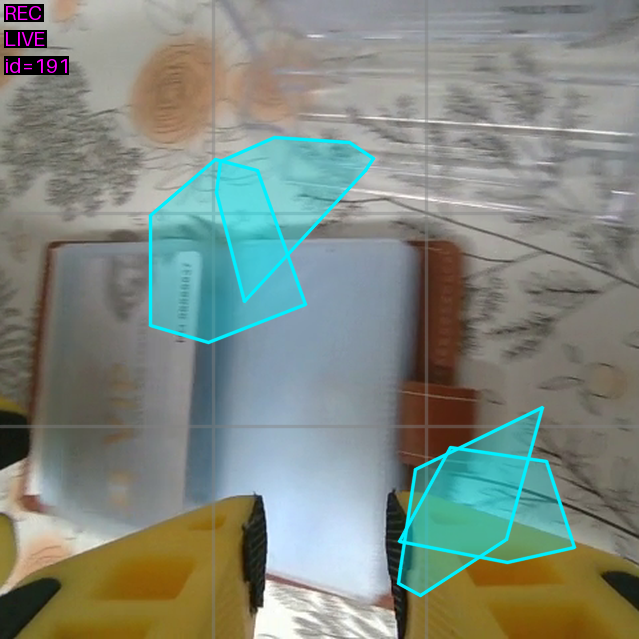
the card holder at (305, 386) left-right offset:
left by 0.005 m
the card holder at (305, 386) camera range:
0.149 m
